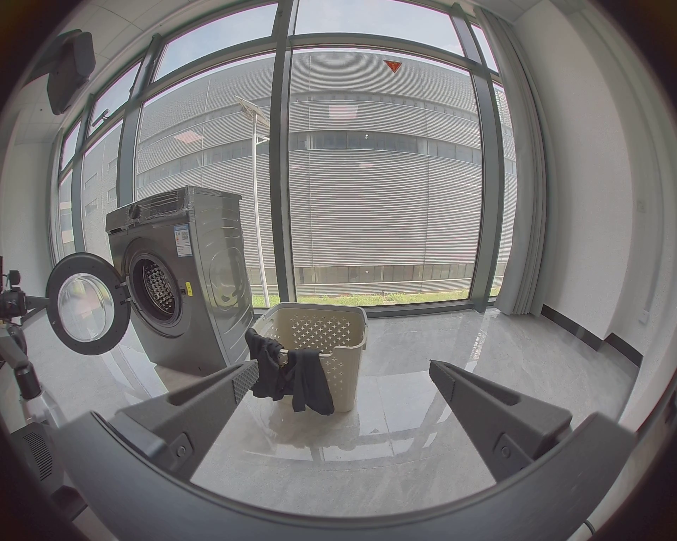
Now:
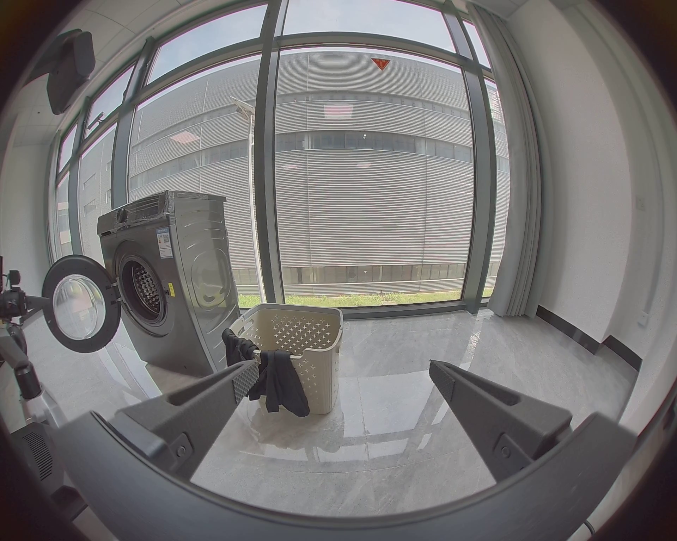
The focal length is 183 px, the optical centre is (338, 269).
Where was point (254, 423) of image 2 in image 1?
[274, 423]
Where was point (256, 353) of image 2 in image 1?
[282, 352]
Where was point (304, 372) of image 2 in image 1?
[331, 370]
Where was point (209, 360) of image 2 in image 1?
[225, 361]
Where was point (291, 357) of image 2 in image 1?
[320, 356]
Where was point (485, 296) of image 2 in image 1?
[492, 295]
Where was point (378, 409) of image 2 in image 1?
[398, 405]
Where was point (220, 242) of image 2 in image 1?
[236, 241]
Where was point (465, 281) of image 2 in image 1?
[473, 281]
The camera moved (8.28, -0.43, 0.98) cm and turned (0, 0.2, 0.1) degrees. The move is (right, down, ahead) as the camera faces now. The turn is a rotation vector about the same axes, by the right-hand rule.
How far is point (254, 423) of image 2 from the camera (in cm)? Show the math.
Match in image 1: (274, 423)
Lens distortion: too large to triangulate
Depth ≈ 52.6 cm
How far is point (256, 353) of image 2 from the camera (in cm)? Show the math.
Match in image 1: (282, 352)
Lens distortion: too large to triangulate
Depth ≈ 50.8 cm
